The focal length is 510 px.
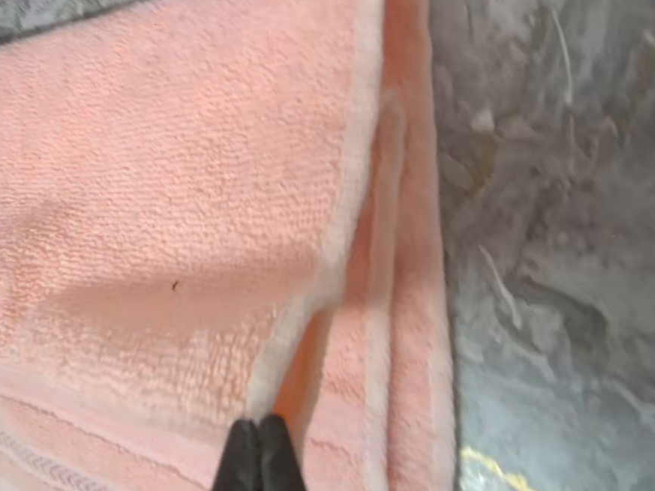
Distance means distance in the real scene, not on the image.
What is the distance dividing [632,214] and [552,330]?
0.035 m

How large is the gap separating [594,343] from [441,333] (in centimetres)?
3.8

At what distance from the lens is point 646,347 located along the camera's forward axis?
14.1cm

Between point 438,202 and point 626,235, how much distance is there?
46 mm

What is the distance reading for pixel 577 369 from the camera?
14.8 centimetres

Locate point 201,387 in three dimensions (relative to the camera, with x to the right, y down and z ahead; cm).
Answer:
(-2.8, 2.8, 11.1)

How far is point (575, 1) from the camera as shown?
13.7 centimetres

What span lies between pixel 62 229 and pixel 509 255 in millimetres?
152

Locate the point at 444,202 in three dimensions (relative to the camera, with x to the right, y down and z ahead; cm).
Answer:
(3.4, -1.3, 15.8)

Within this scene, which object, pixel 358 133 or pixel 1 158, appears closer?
pixel 358 133

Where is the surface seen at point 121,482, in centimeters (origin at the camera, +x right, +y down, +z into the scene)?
(-8.9, 9.3, 22.2)

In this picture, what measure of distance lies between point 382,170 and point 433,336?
0.159ft

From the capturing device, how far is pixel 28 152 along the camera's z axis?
194mm

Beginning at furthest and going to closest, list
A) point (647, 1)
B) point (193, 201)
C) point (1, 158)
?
point (1, 158) > point (193, 201) > point (647, 1)

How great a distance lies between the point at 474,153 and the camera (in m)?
0.153

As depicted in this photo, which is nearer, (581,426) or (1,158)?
(581,426)

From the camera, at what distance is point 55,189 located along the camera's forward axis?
0.607ft

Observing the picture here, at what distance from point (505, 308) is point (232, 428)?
0.091 meters

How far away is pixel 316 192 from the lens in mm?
141

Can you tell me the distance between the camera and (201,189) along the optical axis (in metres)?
0.158

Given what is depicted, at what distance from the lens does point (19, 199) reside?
0.192m

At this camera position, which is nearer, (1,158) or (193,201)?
(193,201)

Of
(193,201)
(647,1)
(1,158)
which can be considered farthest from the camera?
(1,158)
